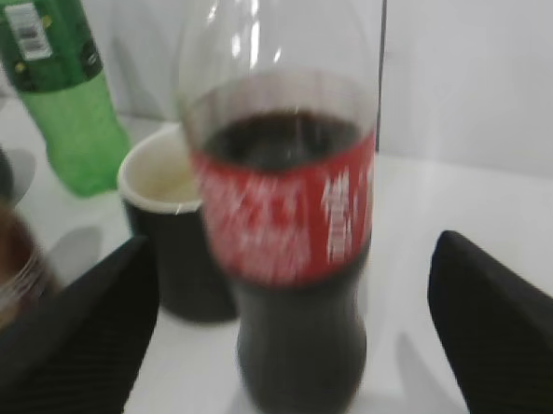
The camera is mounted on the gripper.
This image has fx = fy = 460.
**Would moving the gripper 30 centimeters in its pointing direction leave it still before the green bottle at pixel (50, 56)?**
nope

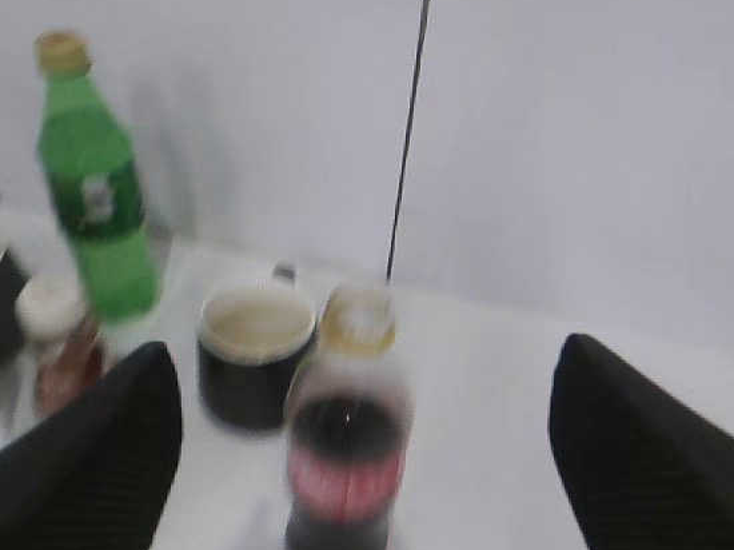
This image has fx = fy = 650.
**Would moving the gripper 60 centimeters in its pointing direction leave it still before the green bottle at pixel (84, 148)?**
nope

